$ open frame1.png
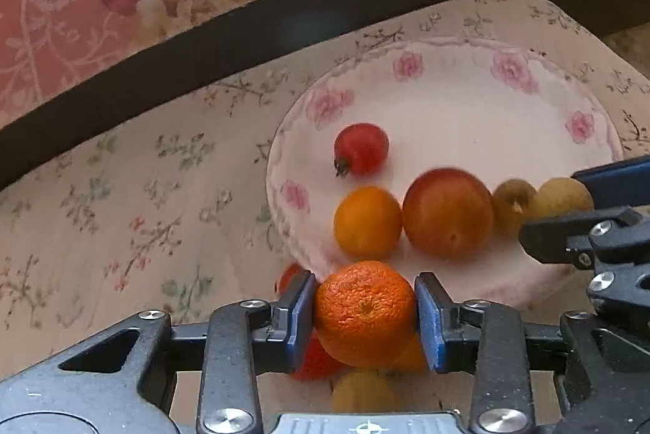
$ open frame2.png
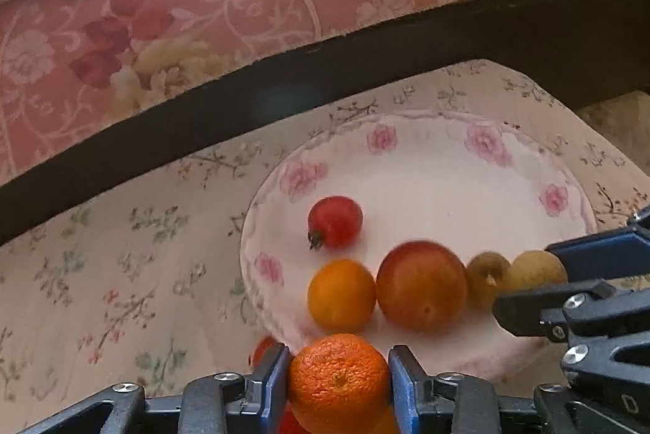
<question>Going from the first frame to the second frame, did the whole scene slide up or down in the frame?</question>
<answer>down</answer>
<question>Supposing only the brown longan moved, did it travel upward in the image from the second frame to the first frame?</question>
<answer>yes</answer>
